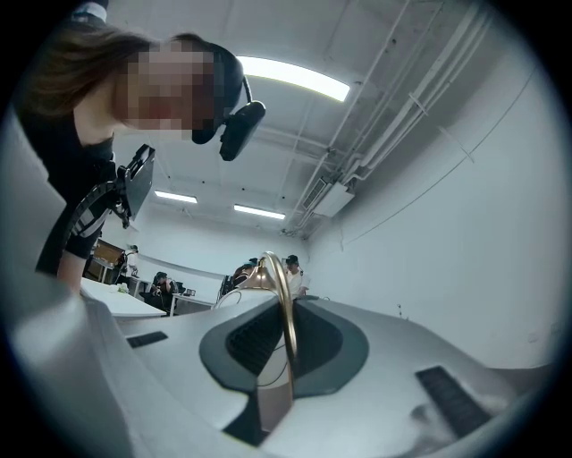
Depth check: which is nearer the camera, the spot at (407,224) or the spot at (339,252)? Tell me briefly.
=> Looks like the spot at (407,224).
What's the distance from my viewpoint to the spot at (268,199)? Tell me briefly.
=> Somewhere near 11.4 feet.
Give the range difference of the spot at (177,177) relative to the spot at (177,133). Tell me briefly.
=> 3.1 feet more distance.
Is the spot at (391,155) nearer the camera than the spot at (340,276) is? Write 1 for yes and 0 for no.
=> 1
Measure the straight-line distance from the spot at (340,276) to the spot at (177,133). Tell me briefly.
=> approx 14.2 feet
